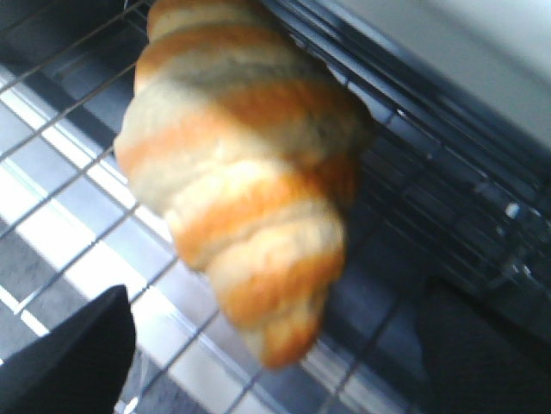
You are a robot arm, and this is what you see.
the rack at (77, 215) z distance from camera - 184 mm
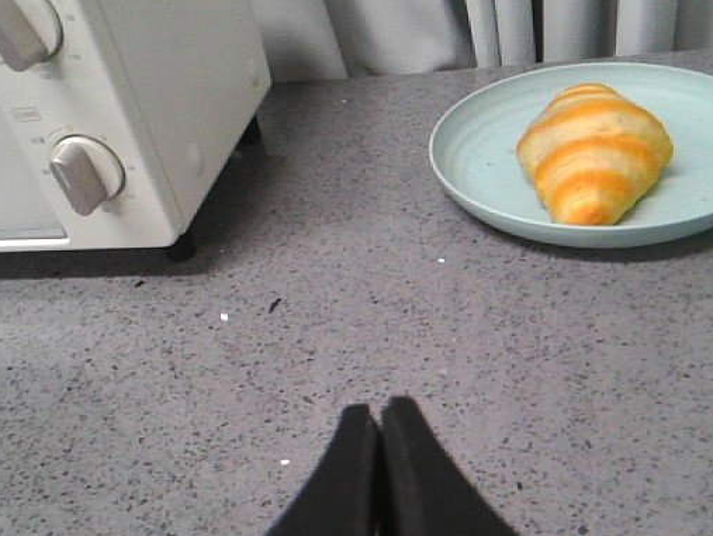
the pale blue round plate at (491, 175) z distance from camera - 435 mm
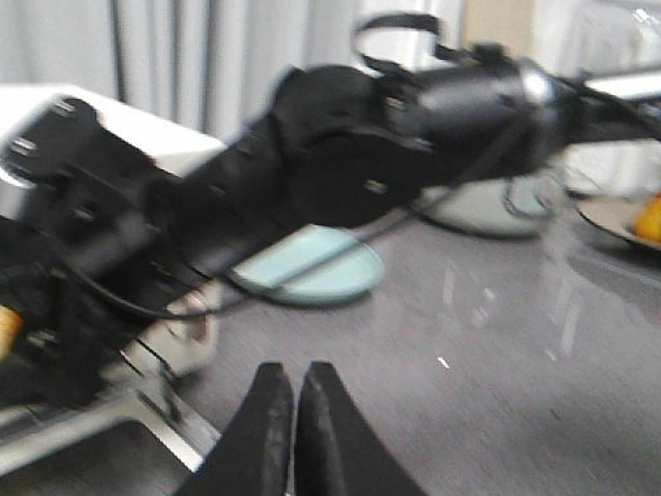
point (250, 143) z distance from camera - 283 mm
